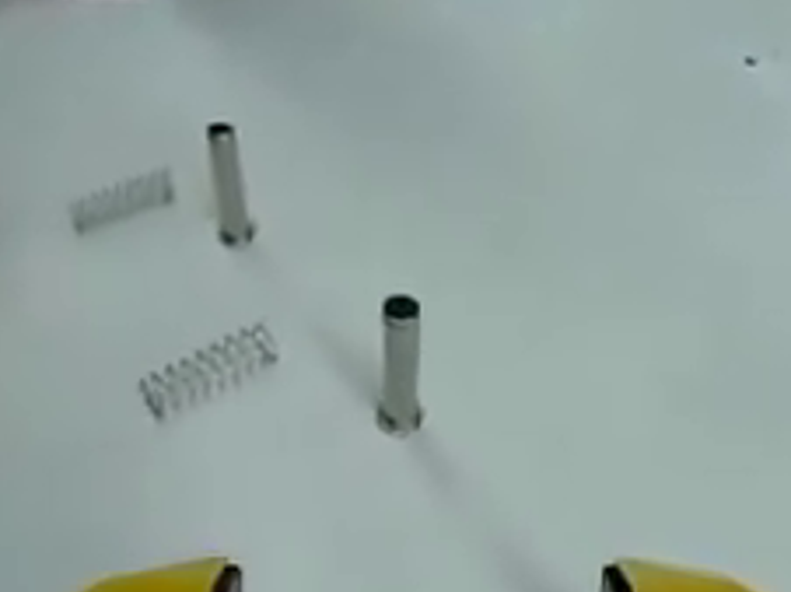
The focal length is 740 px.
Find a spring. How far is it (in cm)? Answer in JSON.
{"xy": [243, 352], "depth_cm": 28.0}
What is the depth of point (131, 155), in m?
0.379
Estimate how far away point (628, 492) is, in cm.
23.5
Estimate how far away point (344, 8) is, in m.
0.520
